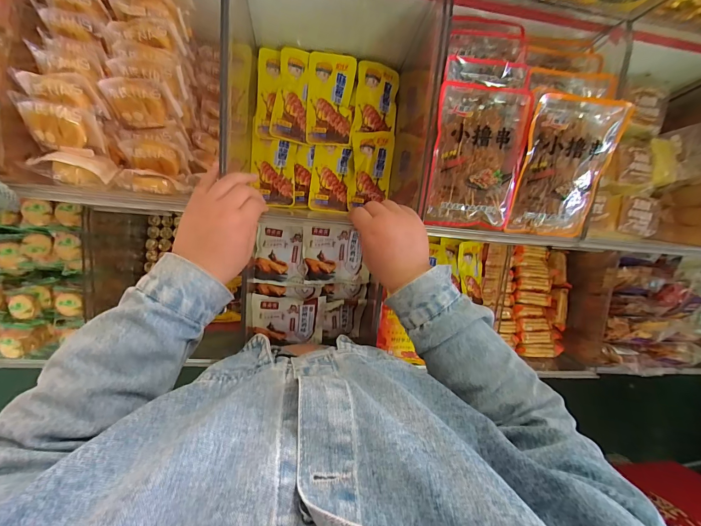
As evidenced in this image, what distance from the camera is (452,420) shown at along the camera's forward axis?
0.301m

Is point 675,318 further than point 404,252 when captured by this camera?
Yes

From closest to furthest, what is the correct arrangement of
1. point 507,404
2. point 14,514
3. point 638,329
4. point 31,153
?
1. point 14,514
2. point 507,404
3. point 31,153
4. point 638,329

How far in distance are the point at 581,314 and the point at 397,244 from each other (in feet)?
2.196

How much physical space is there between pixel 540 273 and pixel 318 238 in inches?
21.26

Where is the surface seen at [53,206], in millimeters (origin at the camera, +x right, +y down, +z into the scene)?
(-472, -90, 519)

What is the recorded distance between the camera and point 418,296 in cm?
36.3

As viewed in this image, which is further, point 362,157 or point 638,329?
point 638,329

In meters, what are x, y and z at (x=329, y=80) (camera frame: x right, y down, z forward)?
(-0.032, -0.285, 0.507)

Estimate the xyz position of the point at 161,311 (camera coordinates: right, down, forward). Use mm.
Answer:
(-182, 47, 314)

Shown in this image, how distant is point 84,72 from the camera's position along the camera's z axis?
378 millimetres

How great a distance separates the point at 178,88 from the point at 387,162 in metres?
0.318

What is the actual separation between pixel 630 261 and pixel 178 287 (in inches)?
35.19

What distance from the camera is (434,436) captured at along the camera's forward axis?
23.4cm

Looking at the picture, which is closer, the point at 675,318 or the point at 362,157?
the point at 362,157

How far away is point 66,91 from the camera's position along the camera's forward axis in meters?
0.378

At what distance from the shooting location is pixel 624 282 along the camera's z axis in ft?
2.266

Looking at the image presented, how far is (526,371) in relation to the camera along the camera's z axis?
35.4 centimetres

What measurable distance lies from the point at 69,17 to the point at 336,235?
0.455 metres

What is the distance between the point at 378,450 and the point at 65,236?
593 mm

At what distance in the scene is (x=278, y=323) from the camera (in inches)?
25.57

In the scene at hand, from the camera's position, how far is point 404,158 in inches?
21.44

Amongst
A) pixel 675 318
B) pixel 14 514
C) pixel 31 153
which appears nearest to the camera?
pixel 14 514
